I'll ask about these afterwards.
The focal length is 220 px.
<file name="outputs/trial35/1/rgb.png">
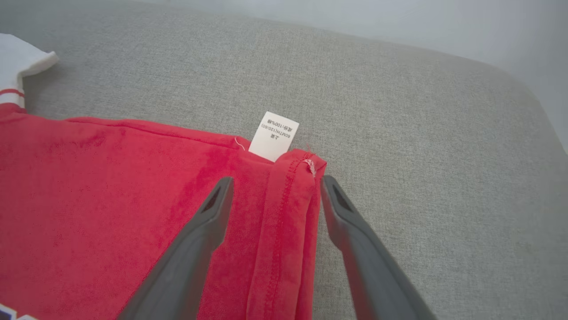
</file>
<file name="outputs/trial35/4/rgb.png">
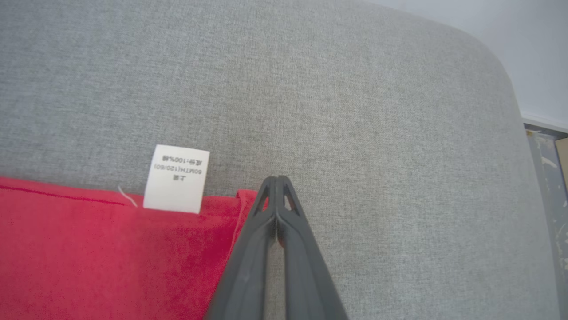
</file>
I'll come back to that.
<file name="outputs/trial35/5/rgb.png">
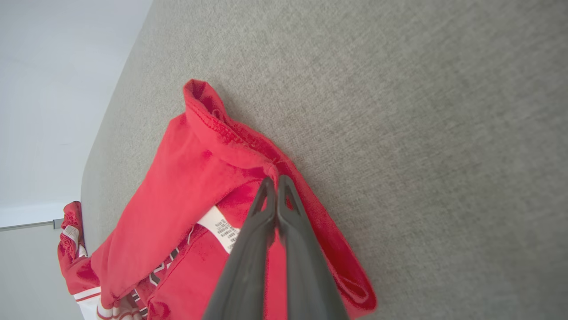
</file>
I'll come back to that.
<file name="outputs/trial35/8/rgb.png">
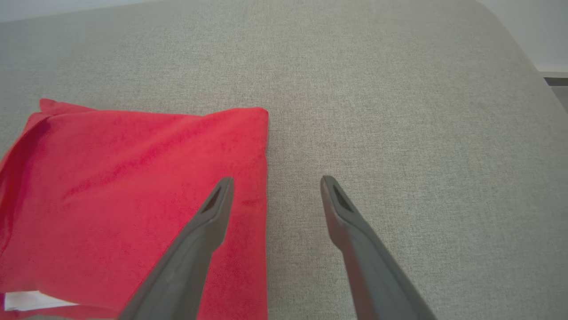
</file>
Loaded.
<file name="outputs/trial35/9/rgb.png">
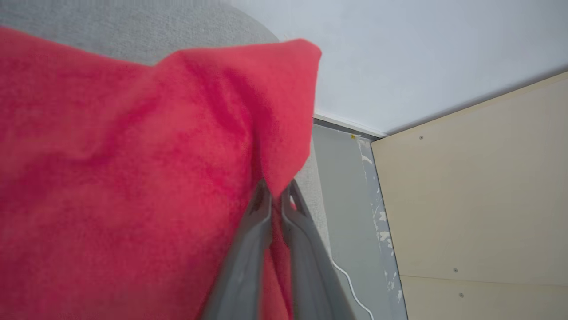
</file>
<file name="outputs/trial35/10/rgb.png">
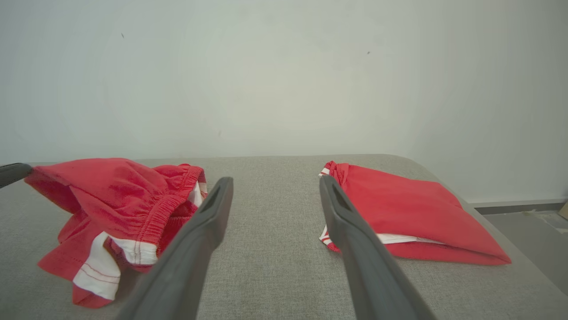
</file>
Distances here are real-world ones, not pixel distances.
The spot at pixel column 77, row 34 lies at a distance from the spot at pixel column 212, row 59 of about 30.6 cm.
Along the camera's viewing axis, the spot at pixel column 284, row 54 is 50.5 cm out.
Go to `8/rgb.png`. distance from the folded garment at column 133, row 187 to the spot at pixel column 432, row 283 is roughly 23.5 cm
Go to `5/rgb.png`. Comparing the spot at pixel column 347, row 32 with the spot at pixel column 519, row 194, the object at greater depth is the spot at pixel column 347, row 32.
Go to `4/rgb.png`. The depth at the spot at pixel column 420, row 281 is 14.1 cm.
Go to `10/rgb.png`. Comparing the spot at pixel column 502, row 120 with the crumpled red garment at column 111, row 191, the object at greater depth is the spot at pixel column 502, row 120.
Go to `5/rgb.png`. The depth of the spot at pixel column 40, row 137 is 51.3 cm.
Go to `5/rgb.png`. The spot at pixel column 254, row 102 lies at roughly 13.8 cm from the camera.
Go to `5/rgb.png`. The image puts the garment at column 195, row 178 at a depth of 14.2 cm.
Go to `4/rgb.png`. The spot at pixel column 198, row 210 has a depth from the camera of 11.7 cm.
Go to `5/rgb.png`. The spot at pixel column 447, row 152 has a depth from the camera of 8.3 cm.
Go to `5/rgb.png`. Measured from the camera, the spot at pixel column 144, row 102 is 25.0 cm away.
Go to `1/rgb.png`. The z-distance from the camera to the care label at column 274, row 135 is 16.0 cm.
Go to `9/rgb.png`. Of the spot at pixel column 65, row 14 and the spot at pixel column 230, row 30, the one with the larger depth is the spot at pixel column 230, row 30.
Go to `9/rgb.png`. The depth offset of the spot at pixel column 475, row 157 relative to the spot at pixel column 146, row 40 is 45.9 cm.
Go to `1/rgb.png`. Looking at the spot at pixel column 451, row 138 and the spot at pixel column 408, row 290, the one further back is the spot at pixel column 451, row 138.
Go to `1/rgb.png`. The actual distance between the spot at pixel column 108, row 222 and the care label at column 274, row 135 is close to 12.1 cm.
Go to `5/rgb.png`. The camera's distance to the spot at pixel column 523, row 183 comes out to 7.1 cm.
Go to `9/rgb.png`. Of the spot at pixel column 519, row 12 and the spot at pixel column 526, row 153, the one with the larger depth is the spot at pixel column 526, row 153.
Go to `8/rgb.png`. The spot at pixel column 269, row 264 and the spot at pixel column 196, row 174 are 8.8 cm apart.
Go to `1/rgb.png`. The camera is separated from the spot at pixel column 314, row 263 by 14.0 cm.
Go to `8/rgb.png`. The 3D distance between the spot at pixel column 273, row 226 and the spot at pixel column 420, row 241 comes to 11.5 cm.
